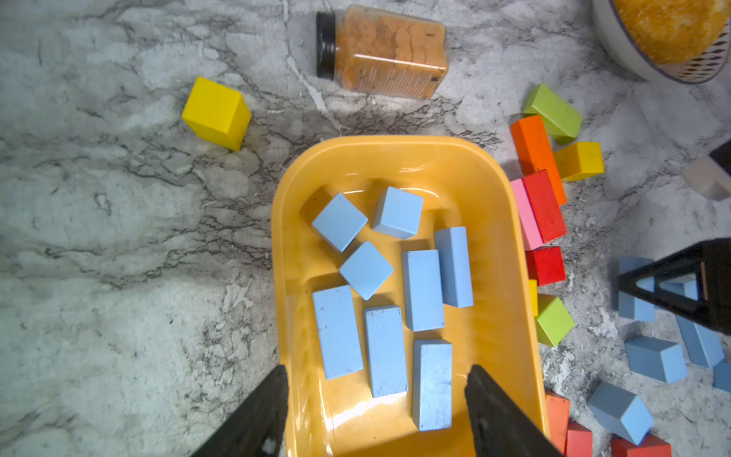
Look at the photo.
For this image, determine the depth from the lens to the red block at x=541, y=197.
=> 22.7 cm
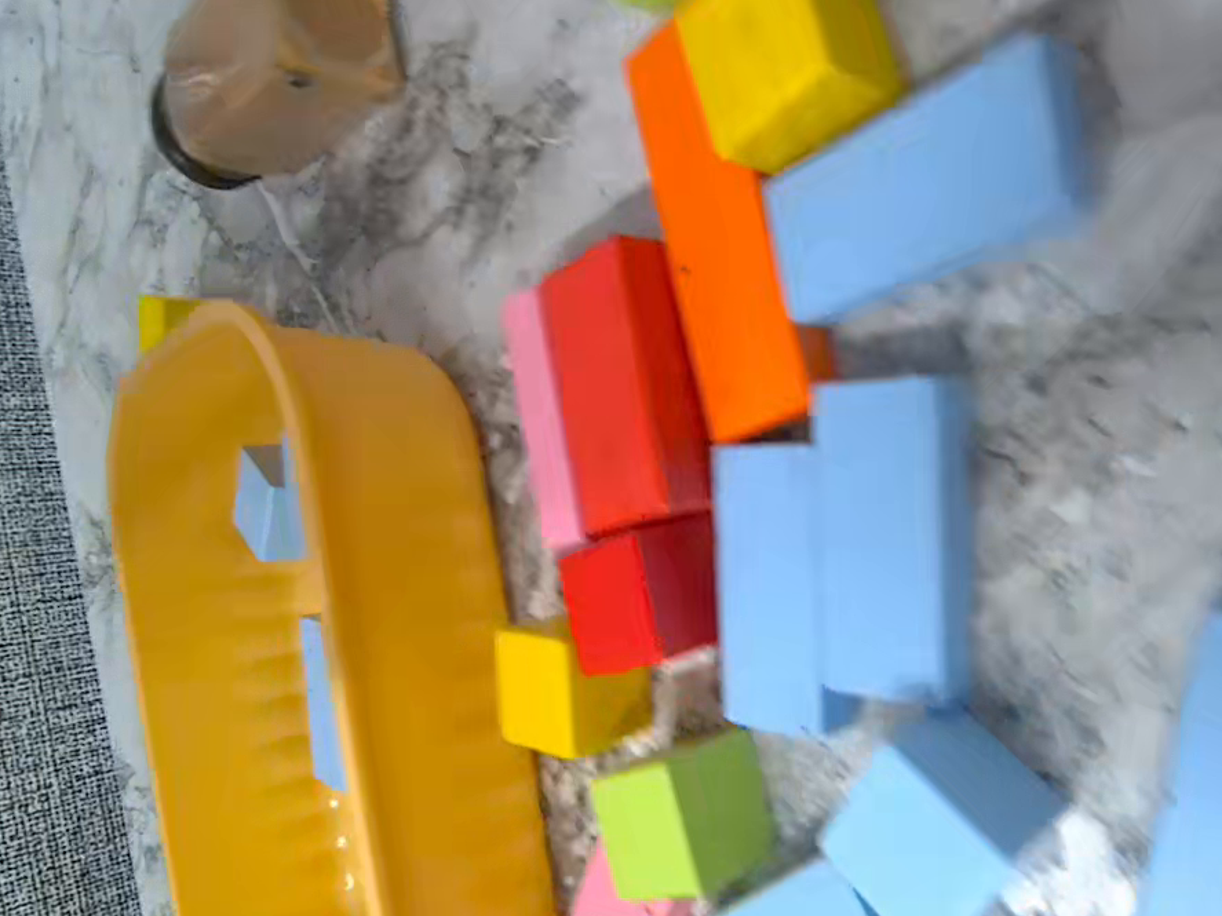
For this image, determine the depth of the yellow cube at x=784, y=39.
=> 17.3 cm
